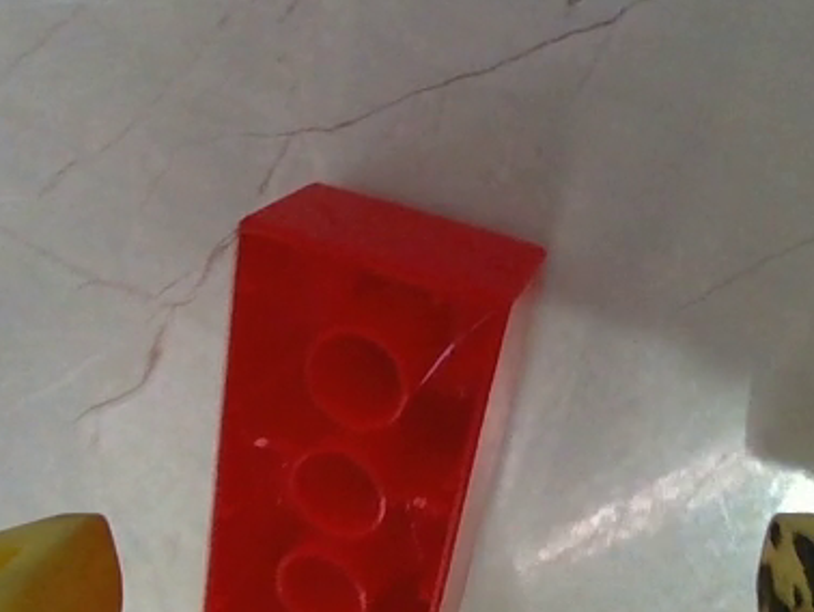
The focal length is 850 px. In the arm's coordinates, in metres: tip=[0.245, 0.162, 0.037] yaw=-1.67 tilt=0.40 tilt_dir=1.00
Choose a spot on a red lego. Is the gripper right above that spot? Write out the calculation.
Red lego: pixel (375, 324)
Spot straight below the gripper: (455, 528)
Error right in the picture ~ -0.008 m
Error up in the picture ~ 0.024 m
Picture right, in the arm's axes = (cos(yaw), sin(yaw)) = (cos(-1.67), sin(-1.67)) = (-0.099, -0.995)
Picture up, in the arm's axes = (-sin(yaw), cos(yaw)) = (0.995, -0.099)
Move = error right * picture right + error up * picture up = -0.008 * (-0.099, -0.995) + 0.024 * (0.995, -0.099) = (0.025, 0.006) m
New position = tip + move = (0.245, 0.162) + (0.025, 0.006) = (0.270, 0.168) m
Length of the move = sqrt(0.025**2 + 0.006**2) = 0.026 m
Lined up (within 0.02 m)? 0.026 >= 0.02, so no
